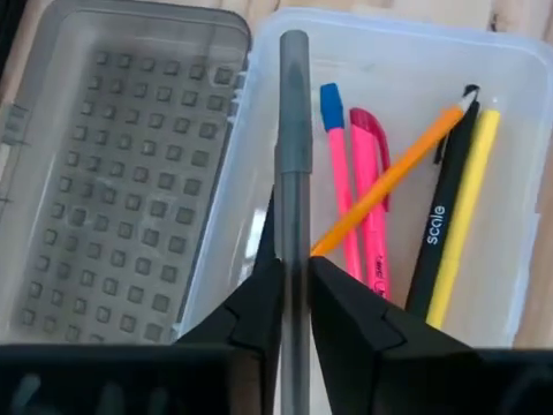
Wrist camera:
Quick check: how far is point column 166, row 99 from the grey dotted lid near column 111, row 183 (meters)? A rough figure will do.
0.06 m
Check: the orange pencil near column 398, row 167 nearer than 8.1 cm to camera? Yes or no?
no
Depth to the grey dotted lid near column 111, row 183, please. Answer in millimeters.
223 mm
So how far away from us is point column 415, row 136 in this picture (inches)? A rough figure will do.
8 in
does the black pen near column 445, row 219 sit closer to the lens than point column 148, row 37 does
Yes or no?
yes
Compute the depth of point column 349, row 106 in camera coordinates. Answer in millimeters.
201 mm
